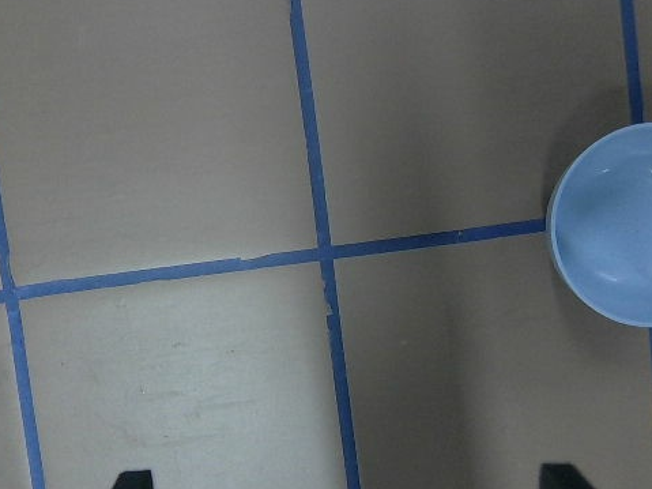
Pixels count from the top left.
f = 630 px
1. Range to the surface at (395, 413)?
About 478 millimeters.
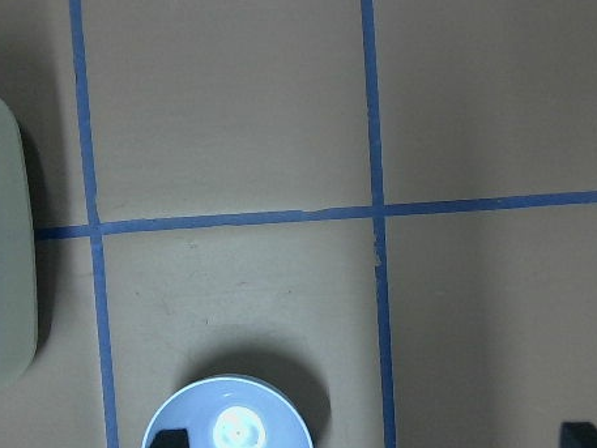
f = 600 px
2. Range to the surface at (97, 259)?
About 521 millimeters.
